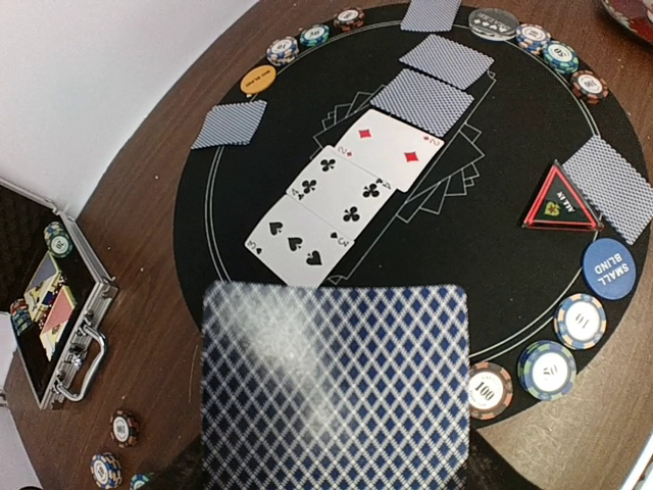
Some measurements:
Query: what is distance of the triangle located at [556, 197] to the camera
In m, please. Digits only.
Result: 0.233
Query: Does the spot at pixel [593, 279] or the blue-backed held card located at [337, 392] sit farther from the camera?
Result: spot at pixel [593, 279]
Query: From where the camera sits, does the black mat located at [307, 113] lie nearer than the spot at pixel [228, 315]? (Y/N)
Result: N
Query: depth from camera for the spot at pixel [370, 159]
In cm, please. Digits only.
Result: 29.5
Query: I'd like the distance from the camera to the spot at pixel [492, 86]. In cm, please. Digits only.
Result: 28.6
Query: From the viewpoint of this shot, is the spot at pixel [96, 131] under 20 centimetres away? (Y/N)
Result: N
